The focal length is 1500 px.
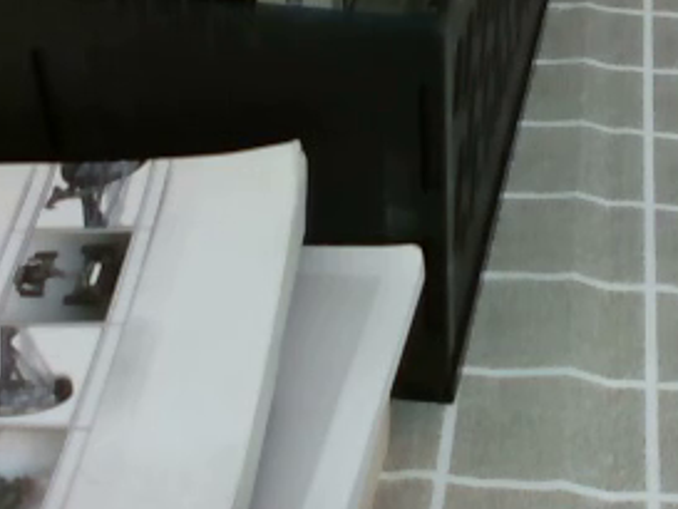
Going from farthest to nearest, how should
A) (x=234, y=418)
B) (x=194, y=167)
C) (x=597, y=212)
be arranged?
1. (x=597, y=212)
2. (x=194, y=167)
3. (x=234, y=418)

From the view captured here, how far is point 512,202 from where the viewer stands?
438mm

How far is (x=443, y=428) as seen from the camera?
358mm

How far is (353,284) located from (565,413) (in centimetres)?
7.1

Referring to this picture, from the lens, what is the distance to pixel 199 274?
11.61 inches

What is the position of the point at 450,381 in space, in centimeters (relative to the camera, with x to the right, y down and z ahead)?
(2.7, 3.1, 36.4)

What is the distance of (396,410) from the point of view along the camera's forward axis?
0.364 m

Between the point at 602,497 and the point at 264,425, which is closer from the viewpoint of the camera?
the point at 264,425

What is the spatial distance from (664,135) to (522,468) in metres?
0.160

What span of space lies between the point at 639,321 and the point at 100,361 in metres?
0.165

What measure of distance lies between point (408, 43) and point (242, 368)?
0.075 meters

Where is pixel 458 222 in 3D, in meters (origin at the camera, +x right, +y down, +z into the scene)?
(0.027, -0.008, 0.348)

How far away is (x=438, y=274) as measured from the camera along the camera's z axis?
34.0 cm

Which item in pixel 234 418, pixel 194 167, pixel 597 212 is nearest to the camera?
pixel 234 418

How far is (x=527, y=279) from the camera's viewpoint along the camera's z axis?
1.335 feet

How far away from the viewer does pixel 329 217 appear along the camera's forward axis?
0.333 metres

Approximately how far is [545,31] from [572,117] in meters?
0.057

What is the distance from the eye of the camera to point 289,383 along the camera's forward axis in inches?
11.96

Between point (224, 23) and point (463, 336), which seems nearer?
point (224, 23)

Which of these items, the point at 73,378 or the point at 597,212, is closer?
the point at 73,378

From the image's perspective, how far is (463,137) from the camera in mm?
341

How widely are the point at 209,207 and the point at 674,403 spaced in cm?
13.1

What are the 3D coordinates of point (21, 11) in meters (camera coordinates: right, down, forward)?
(-0.063, -0.048, 0.317)
